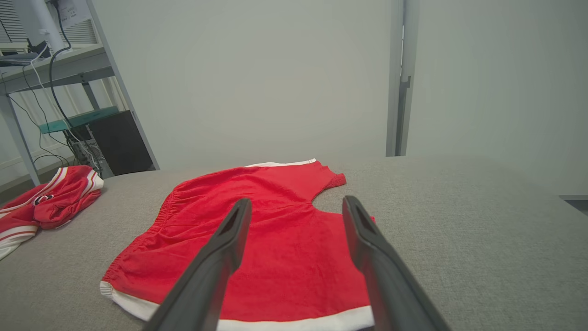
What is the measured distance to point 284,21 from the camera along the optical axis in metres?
0.653

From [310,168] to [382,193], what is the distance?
0.497ft

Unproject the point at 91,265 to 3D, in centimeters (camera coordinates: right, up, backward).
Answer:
(-27.4, -10.9, -30.0)

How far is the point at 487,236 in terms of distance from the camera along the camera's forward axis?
253mm

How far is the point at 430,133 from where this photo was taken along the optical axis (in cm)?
73.3

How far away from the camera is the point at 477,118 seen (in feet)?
2.242

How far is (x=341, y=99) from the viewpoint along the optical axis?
73.0 centimetres

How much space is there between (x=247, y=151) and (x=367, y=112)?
45.5 cm

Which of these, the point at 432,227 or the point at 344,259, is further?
the point at 432,227

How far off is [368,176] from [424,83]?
1.511 feet

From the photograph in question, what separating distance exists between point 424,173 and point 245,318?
36.4cm

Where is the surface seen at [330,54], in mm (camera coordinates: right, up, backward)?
(111, 389, -674)

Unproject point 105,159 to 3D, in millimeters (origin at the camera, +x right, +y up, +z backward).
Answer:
(-1200, 160, -1424)

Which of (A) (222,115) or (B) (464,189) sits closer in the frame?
(B) (464,189)

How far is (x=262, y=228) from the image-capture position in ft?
0.970

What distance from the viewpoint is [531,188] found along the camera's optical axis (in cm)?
33.4

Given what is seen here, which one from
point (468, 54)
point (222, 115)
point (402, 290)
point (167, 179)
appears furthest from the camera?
point (222, 115)

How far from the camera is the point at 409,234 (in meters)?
0.270

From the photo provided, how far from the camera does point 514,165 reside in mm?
728

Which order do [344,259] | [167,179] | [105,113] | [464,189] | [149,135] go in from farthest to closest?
[105,113] > [149,135] > [167,179] > [464,189] > [344,259]

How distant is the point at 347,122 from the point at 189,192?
57.2 cm

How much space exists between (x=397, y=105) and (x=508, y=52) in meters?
0.304

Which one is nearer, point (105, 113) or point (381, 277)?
point (381, 277)
